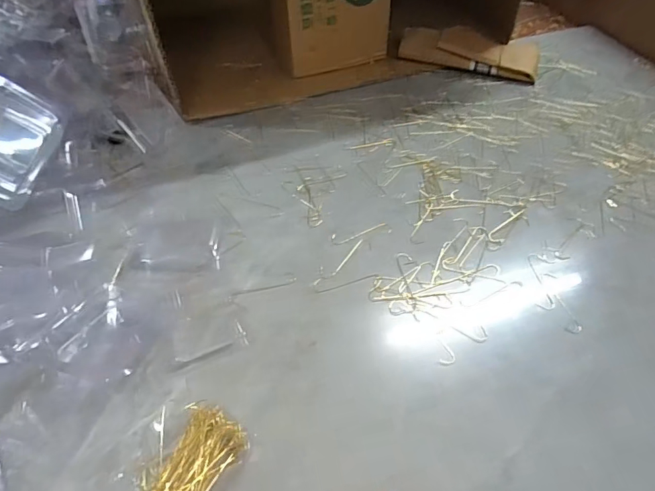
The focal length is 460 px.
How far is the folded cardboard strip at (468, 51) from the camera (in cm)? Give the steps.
Edge pixels: (402, 35), (539, 62)
Real size ≈ 20.4 cm
Size in the image = √((539 - 402)² + (62 - 35)²) = 140 px
Depth = focal length · real size / size in the image = 460 · 20.4 / 140 = 67.0 cm
